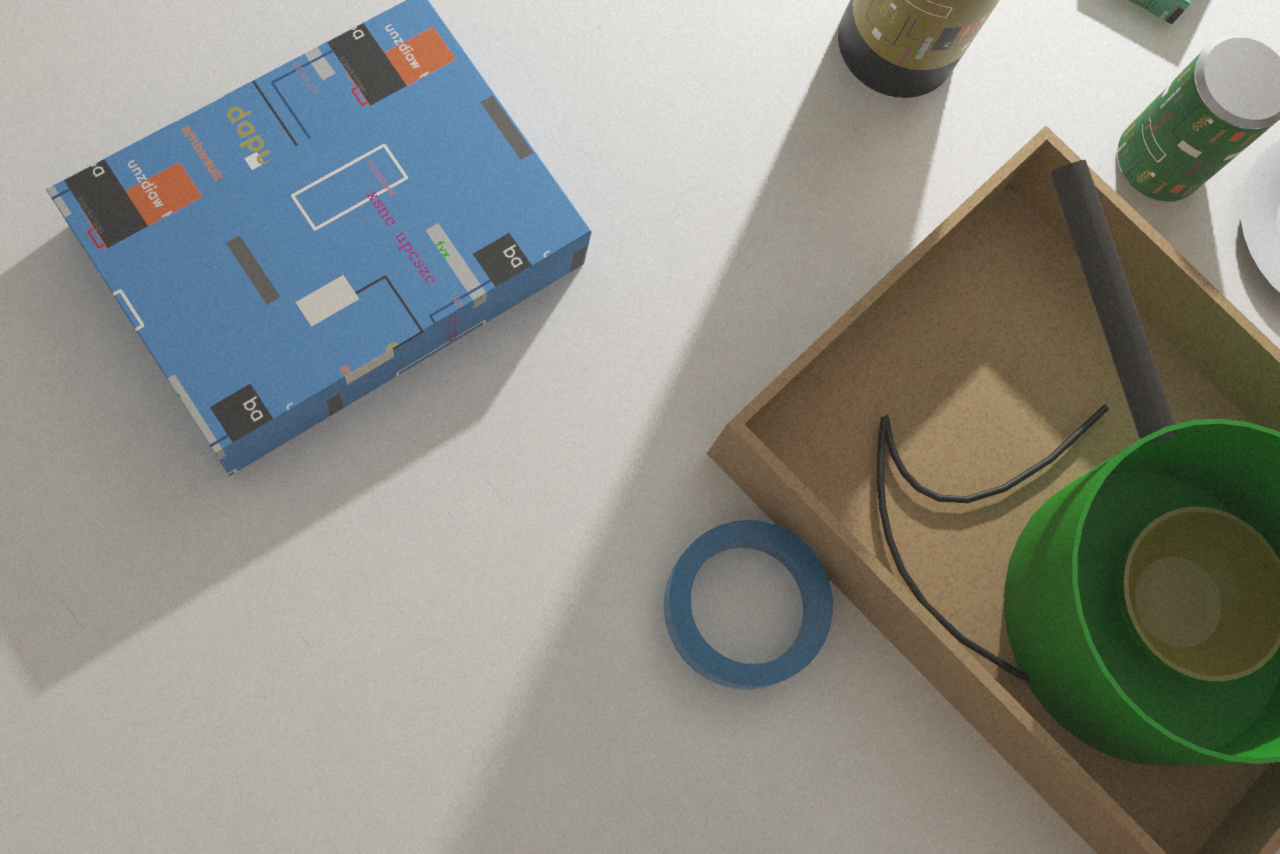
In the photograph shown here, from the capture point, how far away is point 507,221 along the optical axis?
91.0 centimetres

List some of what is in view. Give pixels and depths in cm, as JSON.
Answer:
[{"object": "pot", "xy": [1114, 520], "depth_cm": 96.3}, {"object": "can", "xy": [1202, 119], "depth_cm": 93.6}]

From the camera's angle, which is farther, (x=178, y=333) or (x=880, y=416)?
(x=880, y=416)

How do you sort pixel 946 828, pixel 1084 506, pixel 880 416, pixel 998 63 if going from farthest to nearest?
pixel 998 63, pixel 880 416, pixel 946 828, pixel 1084 506

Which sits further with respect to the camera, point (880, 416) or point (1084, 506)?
point (880, 416)

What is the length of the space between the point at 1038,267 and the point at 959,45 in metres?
0.161

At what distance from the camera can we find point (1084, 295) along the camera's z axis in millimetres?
1007

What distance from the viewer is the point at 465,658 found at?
35.17 inches

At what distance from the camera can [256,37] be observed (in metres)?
0.983

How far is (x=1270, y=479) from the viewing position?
36.12 inches

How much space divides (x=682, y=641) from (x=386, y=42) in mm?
422

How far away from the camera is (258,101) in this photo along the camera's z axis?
910 mm

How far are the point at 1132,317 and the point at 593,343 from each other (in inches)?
13.18

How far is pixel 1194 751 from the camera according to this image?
81.7 centimetres

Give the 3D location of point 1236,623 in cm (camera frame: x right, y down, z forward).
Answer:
(38.4, 12.7, 94.2)

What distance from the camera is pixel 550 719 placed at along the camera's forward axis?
890 mm

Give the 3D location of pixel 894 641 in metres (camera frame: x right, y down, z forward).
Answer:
(0.161, 0.135, 0.922)

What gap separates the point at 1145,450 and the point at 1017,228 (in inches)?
7.53
